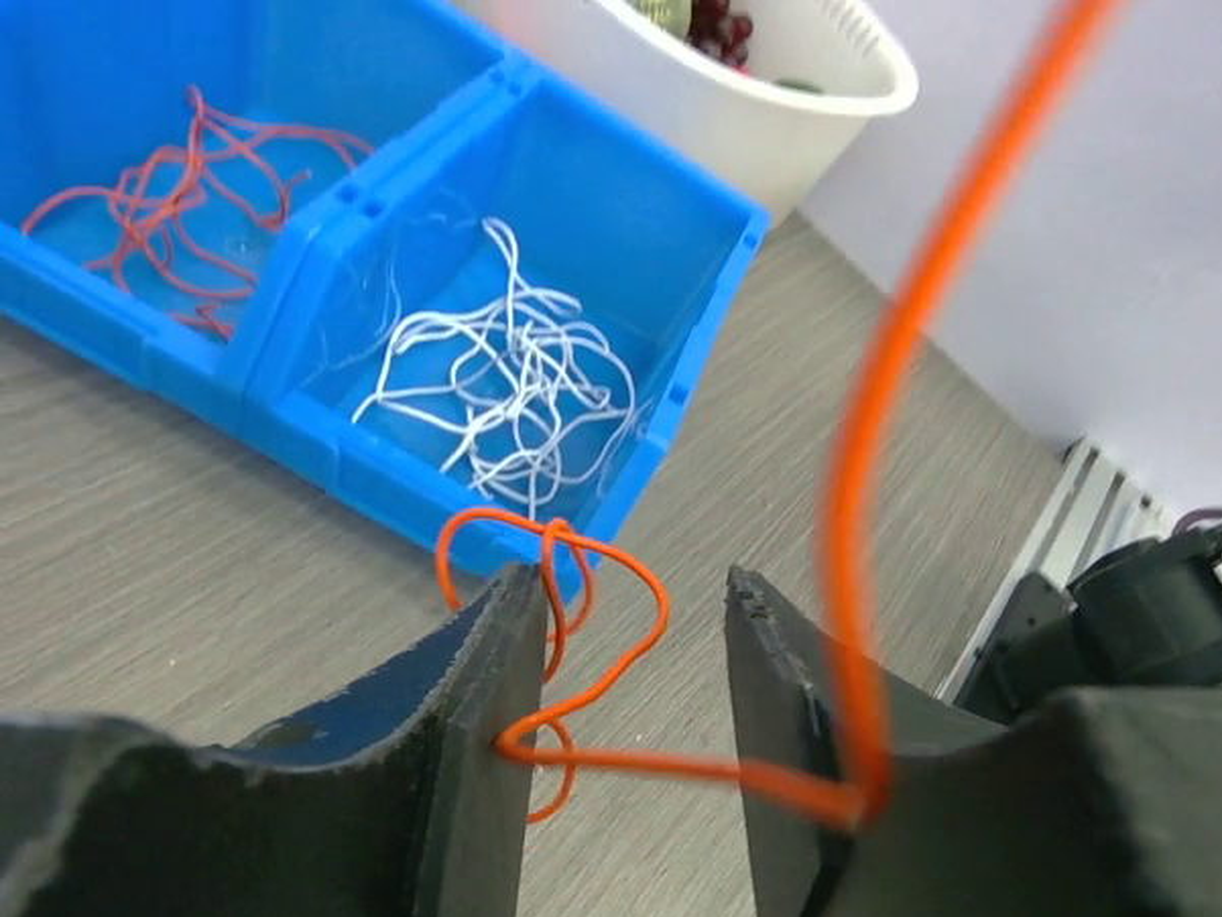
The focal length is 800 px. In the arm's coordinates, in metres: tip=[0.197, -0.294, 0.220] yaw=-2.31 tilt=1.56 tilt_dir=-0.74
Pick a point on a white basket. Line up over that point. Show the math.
White basket: at (769, 137)
Going straight down, the gripper lands at: (410, 857)
Error right in the picture ≈ 0.117 m
Error up in the picture ≈ 0.395 m
Picture right, in the arm's axes = (cos(yaw), sin(yaw)) = (cos(-2.31), sin(-2.31)) = (-0.674, -0.739)
Picture up, in the arm's axes = (-sin(yaw), cos(yaw)) = (0.739, -0.674)
Move = error right × picture right + error up × picture up = 0.117 × (-0.674, -0.739) + 0.395 × (0.739, -0.674) = (0.213, -0.353) m
Target = tip + move = (0.197, -0.294) + (0.213, -0.353) = (0.410, -0.647) m
Length of the move = √(0.213² + (-0.353)²) = 0.412 m
Lined up to begin with (within 0.02 m)? 0.412 ≥ 0.02, so no
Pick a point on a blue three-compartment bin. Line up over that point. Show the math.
Blue three-compartment bin: at (476, 133)
Going straight down, the gripper lands at: (410, 857)
Error right in the picture ≈ -0.048 m, ignoring height (the point only appears right of the landing spot because of the viewpoint)
Error up in the picture ≈ 0.277 m
Picture right, in the arm's axes = (cos(yaw), sin(yaw)) = (cos(-2.31), sin(-2.31)) = (-0.674, -0.739)
Picture up, in the arm's axes = (-sin(yaw), cos(yaw)) = (0.739, -0.674)
Move = error right × picture right + error up × picture up = -0.048 × (-0.674, -0.739) + 0.277 × (0.739, -0.674) = (0.237, -0.151) m
Target = tip + move = (0.197, -0.294) + (0.237, -0.151) = (0.434, -0.445) m
Length of the move = √(0.237² + (-0.151)²) = 0.281 m
Lined up to begin with (within 0.02 m)? 0.281 ≥ 0.02, so no
